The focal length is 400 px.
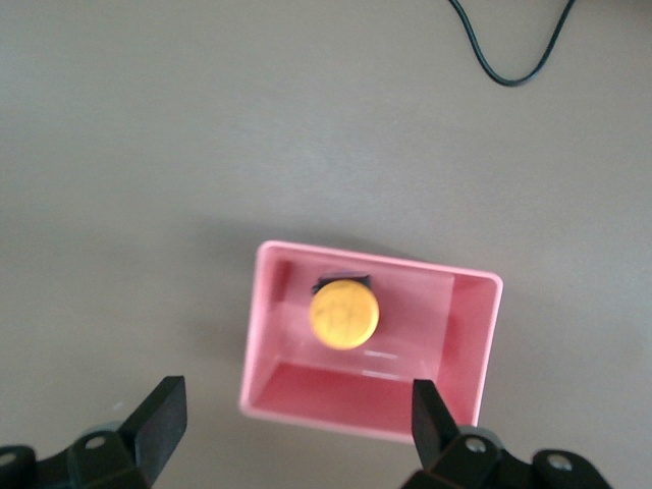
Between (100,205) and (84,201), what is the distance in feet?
0.045

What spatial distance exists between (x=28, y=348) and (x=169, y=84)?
24.5 cm

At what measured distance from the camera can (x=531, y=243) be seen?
0.969ft

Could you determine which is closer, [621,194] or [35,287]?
[621,194]

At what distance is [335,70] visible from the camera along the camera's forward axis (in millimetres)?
293

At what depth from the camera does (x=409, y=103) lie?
0.958 feet

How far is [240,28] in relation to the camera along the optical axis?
0.966ft

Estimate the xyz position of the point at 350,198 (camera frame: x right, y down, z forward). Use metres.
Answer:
(0.017, -0.036, 0.300)

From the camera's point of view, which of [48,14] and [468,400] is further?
[48,14]

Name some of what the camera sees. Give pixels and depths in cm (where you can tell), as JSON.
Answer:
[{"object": "button", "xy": [345, 315], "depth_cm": 22.4}, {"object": "box", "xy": [478, 337], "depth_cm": 24.9}, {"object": "black cable", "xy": [510, 83]}]

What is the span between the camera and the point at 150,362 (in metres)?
0.318

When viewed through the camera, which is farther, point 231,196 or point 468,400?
point 231,196

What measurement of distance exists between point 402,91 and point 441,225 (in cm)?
10.4

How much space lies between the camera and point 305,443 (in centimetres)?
31.7

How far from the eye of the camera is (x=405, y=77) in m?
0.291

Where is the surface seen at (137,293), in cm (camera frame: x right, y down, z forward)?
(-15.3, 3.8, 31.4)

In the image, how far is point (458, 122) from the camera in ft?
0.955

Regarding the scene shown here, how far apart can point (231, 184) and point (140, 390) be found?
18.5 centimetres
